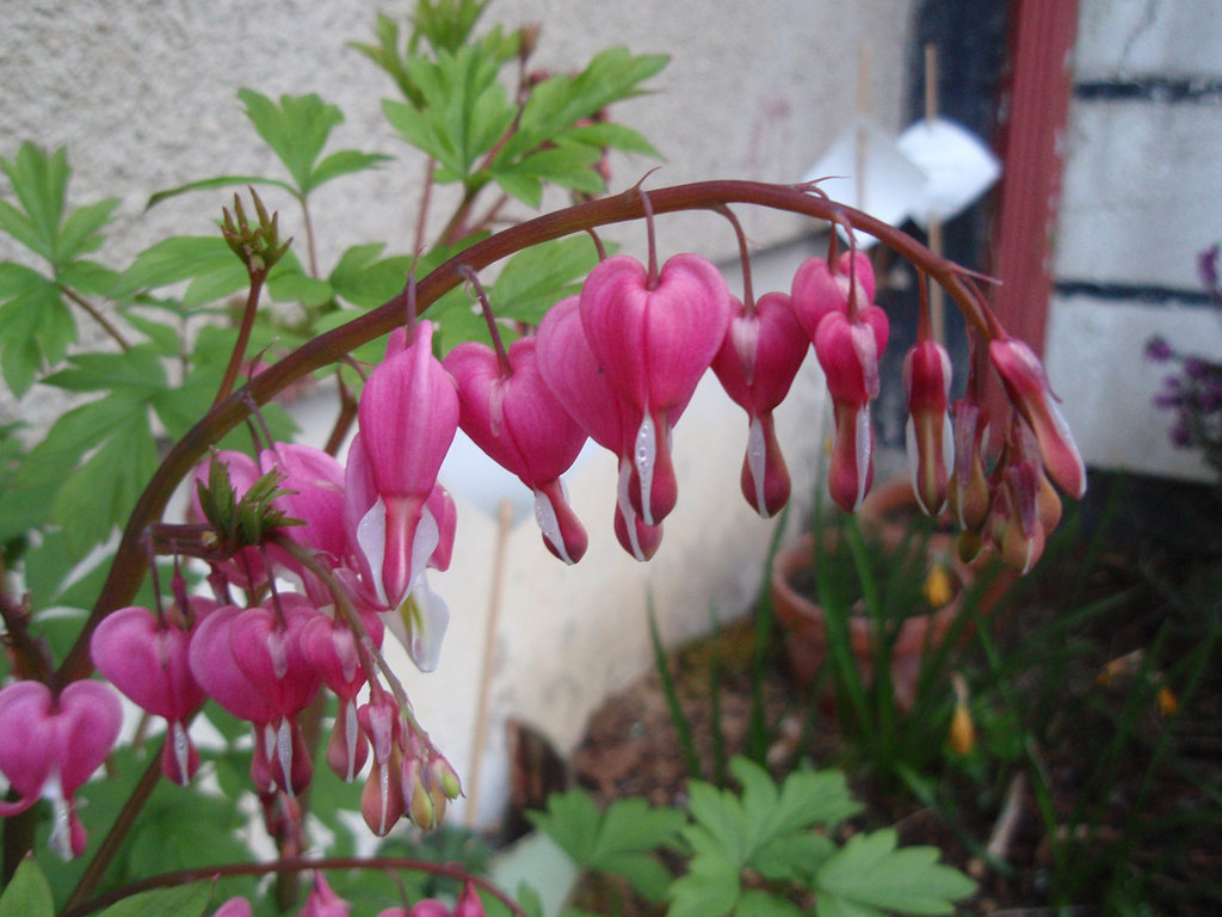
Question: Can you estimate how far the divided green foliage near <292, 146> is from the arching flower stem near <433, 291>? Answer in a sentence.
Answer: The 3D distance between the arching flower stem near <433, 291> and the divided green foliage near <292, 146> comes to 12.0 centimeters.

Question: Which one is closer up, the arching flower stem near <433, 291> or the green leaf near <578, 98>? Answer in a sentence.
Answer: Of the arching flower stem near <433, 291> and the green leaf near <578, 98>, the camera is closer to the arching flower stem.

Question: please estimate depth for the drooping flower near <402, 454>
Answer in a sentence.
Answer: Looking through the camera, the drooping flower near <402, 454> is about 20.5 centimeters away.

Question: I'd like the real length of the drooping flower near <402, 454>, please. Answer in a sentence.
Answer: The real-world length of the drooping flower near <402, 454> comes to approximately 4.3 centimeters.

Question: Quick one: depth of the divided green foliage near <292, 146>? Answer in a sentence.
Answer: From the look of it, the divided green foliage near <292, 146> is 31.6 centimeters from the camera.

Question: To pick up the arching flower stem near <433, 291>, how wide is it across? Answer in a sentence.
Answer: The arching flower stem near <433, 291> measures 0.4 centimeters across.

